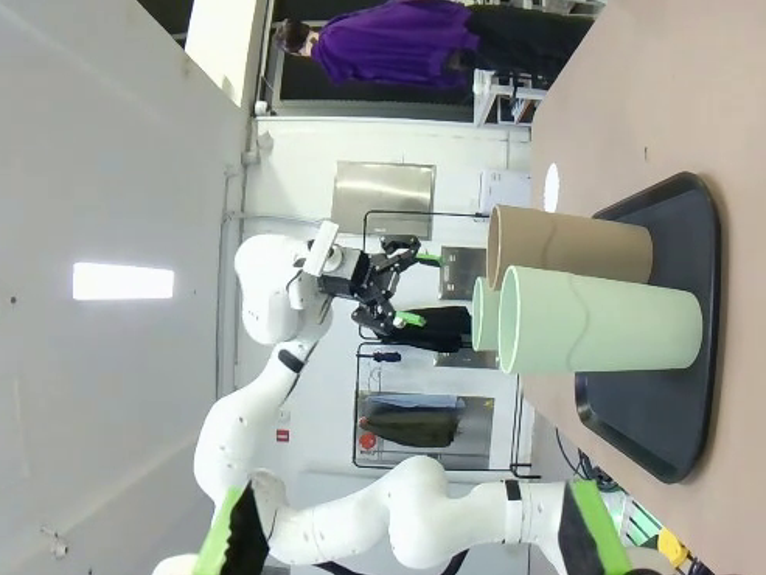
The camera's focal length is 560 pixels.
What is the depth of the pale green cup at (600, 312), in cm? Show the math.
Physical size ≈ 7.1 cm
Opposite edges: (600, 278), (600, 370)
Size in pixels = 370 - 278 = 92 px
Depth = focal length * physical size / size in pixels = 560 * 7.1 / 92 = 43.2 cm
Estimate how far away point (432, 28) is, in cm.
209.2
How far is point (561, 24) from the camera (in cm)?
210.0
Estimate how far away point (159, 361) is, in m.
3.234
